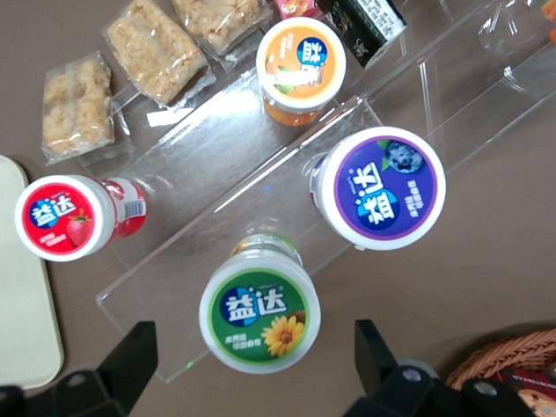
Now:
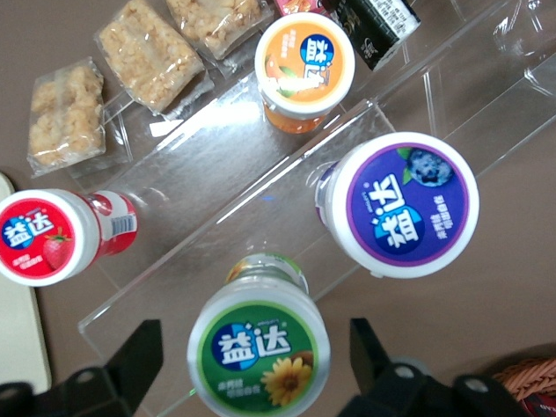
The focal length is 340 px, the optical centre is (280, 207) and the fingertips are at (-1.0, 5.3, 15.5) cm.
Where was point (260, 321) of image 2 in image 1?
[261, 285]
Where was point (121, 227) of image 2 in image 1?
[133, 211]
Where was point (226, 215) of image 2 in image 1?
[229, 201]
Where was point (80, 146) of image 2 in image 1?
[91, 136]
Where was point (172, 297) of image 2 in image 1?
[182, 273]
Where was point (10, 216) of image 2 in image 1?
[36, 199]
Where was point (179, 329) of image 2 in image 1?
[188, 300]
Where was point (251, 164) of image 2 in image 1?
[251, 153]
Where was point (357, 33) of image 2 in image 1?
[350, 34]
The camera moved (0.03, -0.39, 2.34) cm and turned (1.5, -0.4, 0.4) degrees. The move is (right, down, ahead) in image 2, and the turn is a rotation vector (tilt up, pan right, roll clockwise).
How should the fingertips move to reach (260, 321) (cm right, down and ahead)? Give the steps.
In image 1: (261, 285)
Lens distortion: small
Without the rotation = (261, 285) rotated by (-1.5, 0.4, -0.4) degrees = (264, 295)
Parallax in y = 295 - 321 = -26 px
Pixels from centre = 295 - 207 = 88 px
Depth = (focal length * move down - pixels from centre * move ahead) / parallax = (340 * (-0.39) - 88 * 2.34) / (-26) = (-132.6 - 205.92) / (-26) = -338.52 / (-26) = 13.0 cm
Right of the camera = (x - centre x) * depth / focal length = (260 - 280) * 13.0 / 340 = -0.8 cm
Down from the camera = (y - centre y) * depth / focal length = (321 - 207) * 13.0 / 340 = 4.4 cm
Offset = (right, down, depth) - fingertips = (-0.8, 4.4, 13.0) - (-1.0, 5.3, 15.5) = (0.2, -0.9, -2.5) cm
If I closed now, would that point be between the fingertips? maybe
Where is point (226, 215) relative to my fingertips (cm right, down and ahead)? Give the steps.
In image 1: (229, 201)
Lens distortion: small
Without the rotation = (229, 201) rotated by (-1.5, 0.4, -0.4) degrees = (231, 210)
Parallax in x = 231 - 226 = 5 px, too small to triangulate
Depth by eye ≈ 21.0 cm
Right of the camera = (x - centre x) * depth / focal length = (226 - 280) * 21.0 / 340 = -3.3 cm
Down from the camera = (y - centre y) * depth / focal length = (215 - 207) * 21.0 / 340 = 0.5 cm
Offset = (right, down, depth) - fingertips = (-3.3, 0.5, 21.0) - (-1.0, 5.3, 15.5) = (-2.3, -4.8, 5.5) cm
If I closed now, would that point be between the fingertips? no
